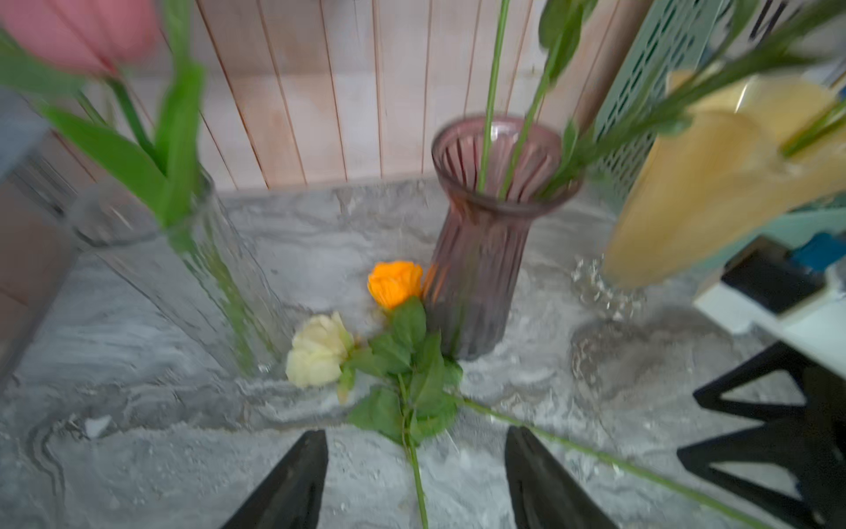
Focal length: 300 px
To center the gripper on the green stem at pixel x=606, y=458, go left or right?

Right

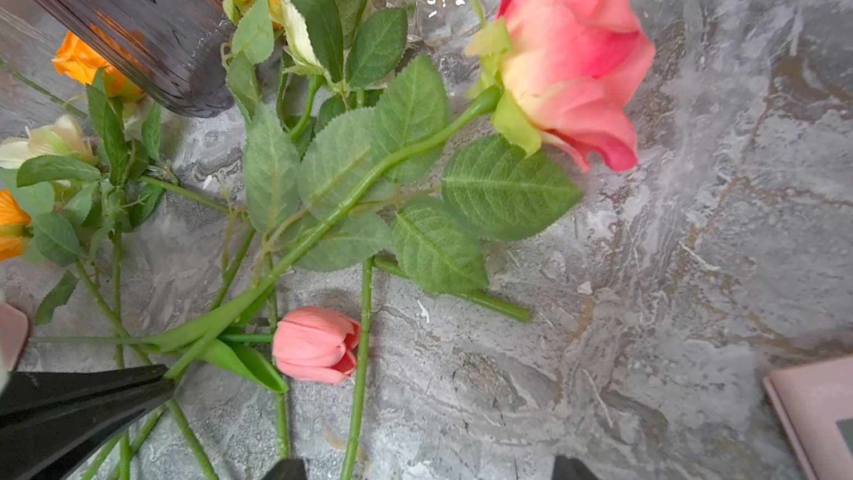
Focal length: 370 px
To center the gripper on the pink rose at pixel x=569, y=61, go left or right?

Right

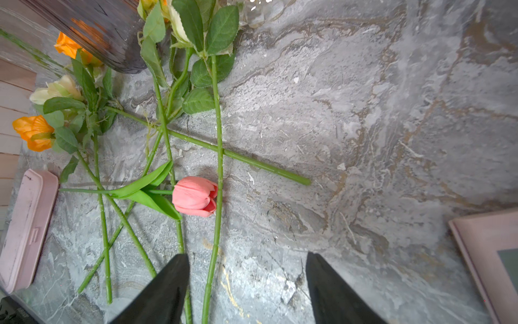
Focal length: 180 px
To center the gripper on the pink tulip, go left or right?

Left

